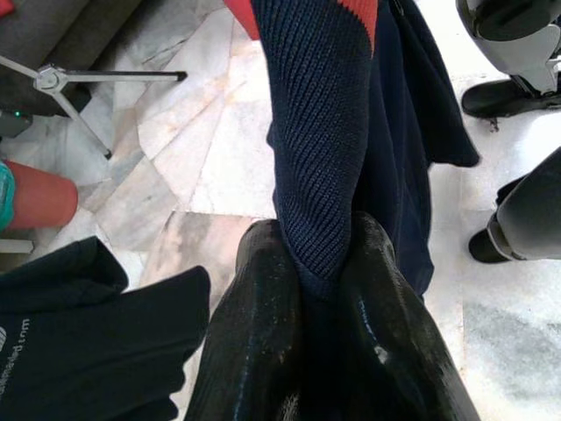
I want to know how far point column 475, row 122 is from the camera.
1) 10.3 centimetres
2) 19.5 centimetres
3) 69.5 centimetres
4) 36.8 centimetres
3
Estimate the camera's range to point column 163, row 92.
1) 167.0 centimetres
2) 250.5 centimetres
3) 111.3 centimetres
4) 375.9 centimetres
3
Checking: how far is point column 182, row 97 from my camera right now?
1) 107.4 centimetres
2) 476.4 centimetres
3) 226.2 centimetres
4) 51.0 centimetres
1
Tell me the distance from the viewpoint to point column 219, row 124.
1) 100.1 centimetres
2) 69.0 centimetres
1
